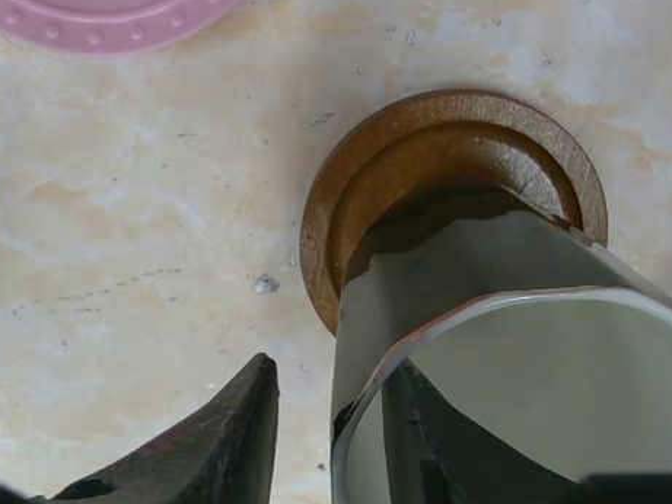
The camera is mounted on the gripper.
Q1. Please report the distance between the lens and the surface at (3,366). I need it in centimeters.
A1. 25.1 cm

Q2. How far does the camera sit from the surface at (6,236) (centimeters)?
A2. 23.1 cm

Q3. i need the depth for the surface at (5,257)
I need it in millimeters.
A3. 234 mm

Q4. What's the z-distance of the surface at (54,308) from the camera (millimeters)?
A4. 242 mm

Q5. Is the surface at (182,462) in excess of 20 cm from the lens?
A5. nope

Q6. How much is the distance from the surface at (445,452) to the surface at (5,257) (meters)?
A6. 0.204 m

